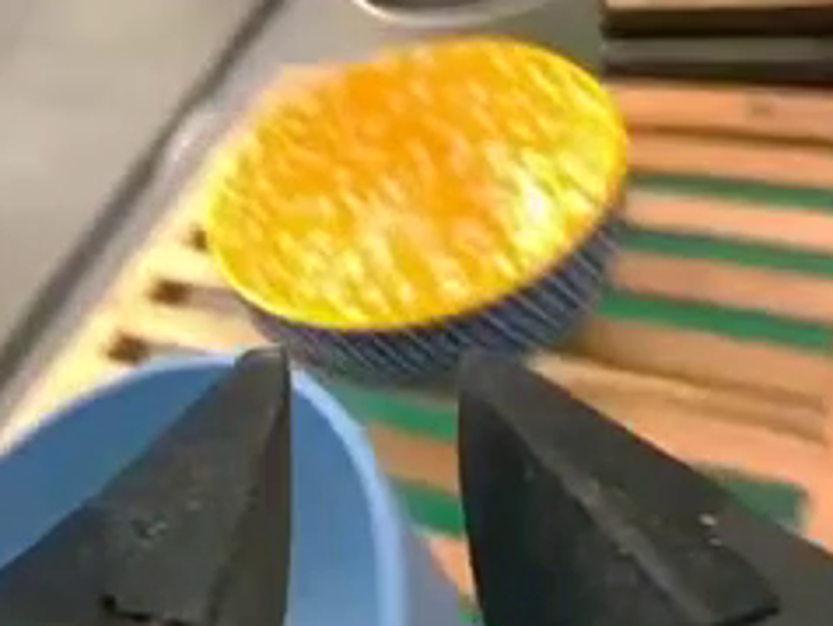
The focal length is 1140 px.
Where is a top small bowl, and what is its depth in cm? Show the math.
Location: (421, 176)
Endpoints: (216, 253), (618, 119)
Size in pixels = sqrt((618 - 216)^2 + (253 - 119)^2) = 424 px
True size: about 11.8 cm
Distance from the camera = focal length * true size / size in pixels = 1140 * 11.8 / 424 = 31.7 cm
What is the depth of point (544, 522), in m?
0.079
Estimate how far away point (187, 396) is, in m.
0.234
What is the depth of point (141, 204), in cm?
214.6
